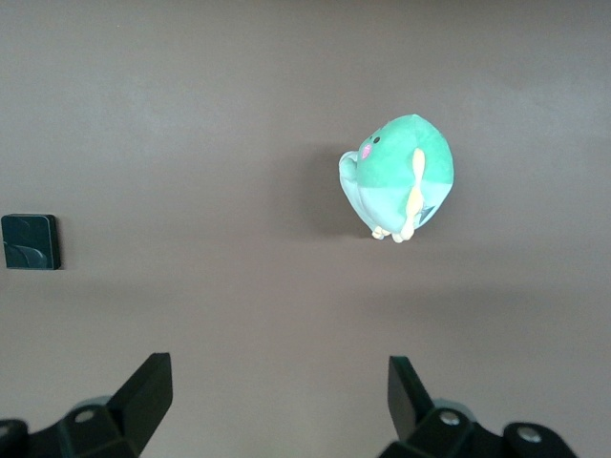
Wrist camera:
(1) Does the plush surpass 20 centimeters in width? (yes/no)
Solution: no
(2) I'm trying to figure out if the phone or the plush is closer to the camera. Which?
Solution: plush
